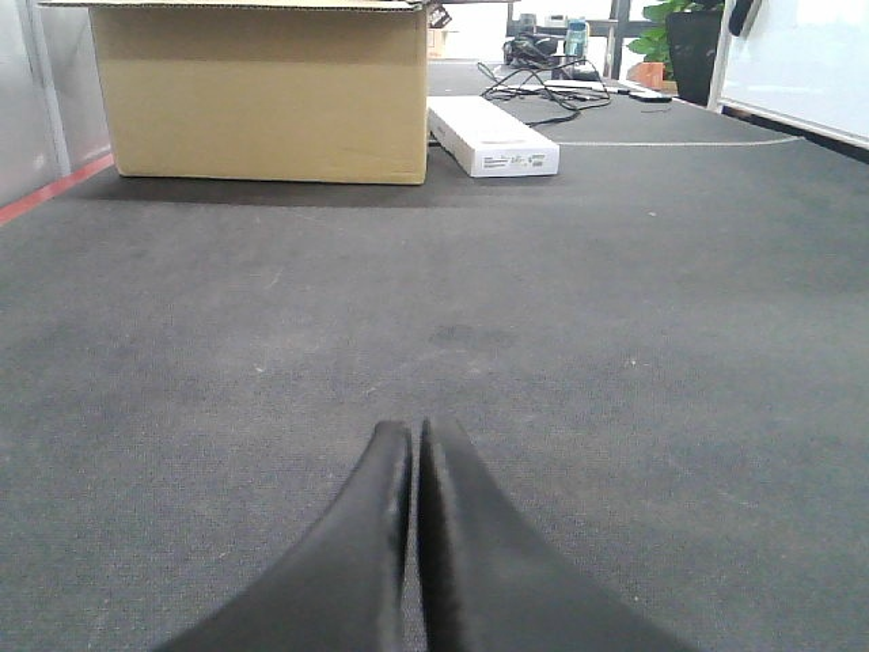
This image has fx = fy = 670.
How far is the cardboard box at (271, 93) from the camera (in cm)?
93.0
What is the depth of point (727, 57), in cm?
170.0
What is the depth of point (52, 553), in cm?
32.7
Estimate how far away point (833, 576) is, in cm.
32.0
